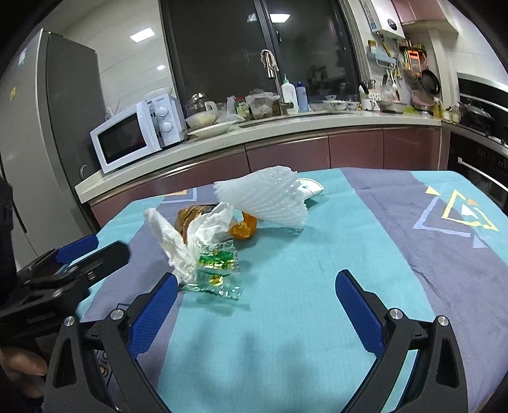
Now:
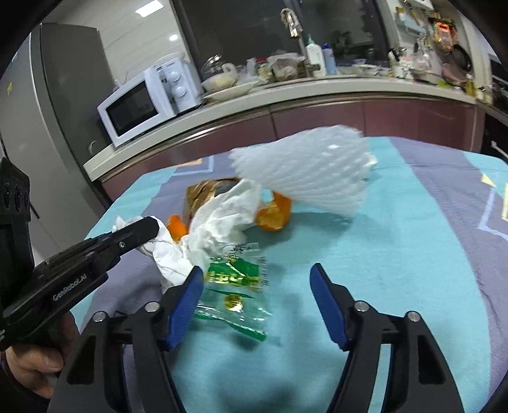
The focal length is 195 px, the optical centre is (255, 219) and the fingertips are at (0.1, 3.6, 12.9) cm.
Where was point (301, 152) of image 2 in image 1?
[256, 184]
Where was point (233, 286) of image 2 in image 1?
[216, 269]
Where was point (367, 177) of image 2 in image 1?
[316, 200]
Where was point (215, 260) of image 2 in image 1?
[203, 254]
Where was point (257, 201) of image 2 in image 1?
[231, 217]
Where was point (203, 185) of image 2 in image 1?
[192, 209]
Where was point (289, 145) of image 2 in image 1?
[249, 180]
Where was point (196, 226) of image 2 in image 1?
[190, 234]
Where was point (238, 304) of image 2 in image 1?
[219, 281]
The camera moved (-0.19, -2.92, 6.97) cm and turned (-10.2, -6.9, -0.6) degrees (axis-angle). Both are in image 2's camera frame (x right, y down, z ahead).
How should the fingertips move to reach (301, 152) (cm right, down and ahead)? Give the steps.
In image 1: (256, 184)
Lens distortion: too large to triangulate
Depth ≈ 11.8 cm
Right of the camera ≈ 3.0 cm
Down from the camera ≈ -4.3 cm
Offset = (right, down, depth) − fingertips = (3.0, -4.3, 11.8) − (0.1, 3.6, 12.9) = (2.9, -7.9, -1.1) cm
Would closing now pinch that exact spot? no
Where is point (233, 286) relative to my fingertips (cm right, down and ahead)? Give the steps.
In image 1: (216, 269)
Lens distortion: small
Corrected for the turn = (216, 269) rotated by (10.2, 6.9, 0.6) degrees = (240, 232)
Parallax in y = 232 − 286 = -54 px
Pixels from centre = 232 − 219 = 13 px
Depth = (focal length × move down − pixels from centre × move ahead) ÷ parallax = (195 × (-2.92) − 13 × 6.97) ÷ (-54) = (-569.4 − 90.61) ÷ (-54) = -660.01 ÷ (-54) = 12.2 cm
Right of the camera ≈ -1.4 cm
Down from the camera ≈ 4.4 cm
Offset = (right, down, depth) − fingertips = (-1.4, 4.4, 12.2) − (0.1, 3.6, 12.9) = (-1.5, 0.8, -0.7) cm
Would closing now pinch that exact spot? yes
